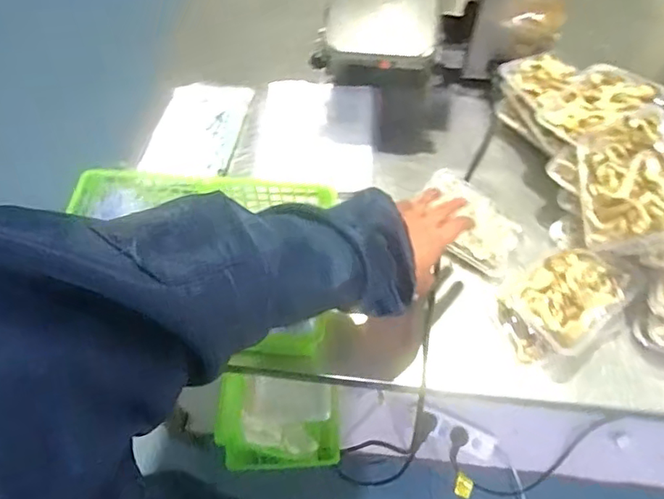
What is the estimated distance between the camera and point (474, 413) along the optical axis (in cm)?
116.6

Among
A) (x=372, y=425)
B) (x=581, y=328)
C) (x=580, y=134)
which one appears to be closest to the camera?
(x=581, y=328)

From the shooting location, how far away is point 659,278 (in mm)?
689

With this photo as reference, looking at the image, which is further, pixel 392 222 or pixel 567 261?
pixel 567 261

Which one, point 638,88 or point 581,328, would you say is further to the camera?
point 638,88

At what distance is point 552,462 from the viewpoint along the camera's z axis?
1127mm

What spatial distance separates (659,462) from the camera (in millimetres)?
1145

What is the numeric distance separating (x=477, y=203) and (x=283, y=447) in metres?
0.601

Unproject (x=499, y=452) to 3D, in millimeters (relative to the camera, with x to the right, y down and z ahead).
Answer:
(334, 406, 1123)

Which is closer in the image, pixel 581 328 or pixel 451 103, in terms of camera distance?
pixel 581 328

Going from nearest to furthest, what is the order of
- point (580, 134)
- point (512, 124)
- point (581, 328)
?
point (581, 328), point (580, 134), point (512, 124)

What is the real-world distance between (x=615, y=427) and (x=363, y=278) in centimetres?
91.1

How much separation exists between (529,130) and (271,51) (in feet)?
1.797

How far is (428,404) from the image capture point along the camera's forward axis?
3.790ft

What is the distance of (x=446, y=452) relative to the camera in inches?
45.15

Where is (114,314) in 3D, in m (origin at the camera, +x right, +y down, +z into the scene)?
(-0.094, 0.028, 0.242)

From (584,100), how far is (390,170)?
29.5 centimetres

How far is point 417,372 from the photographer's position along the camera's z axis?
706 mm

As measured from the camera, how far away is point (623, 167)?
2.230 ft

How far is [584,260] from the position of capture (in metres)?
0.738

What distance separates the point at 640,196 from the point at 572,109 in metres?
0.183

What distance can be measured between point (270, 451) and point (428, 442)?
0.319 metres

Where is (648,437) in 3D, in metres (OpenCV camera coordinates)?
(0.647, 0.385, 1.151)
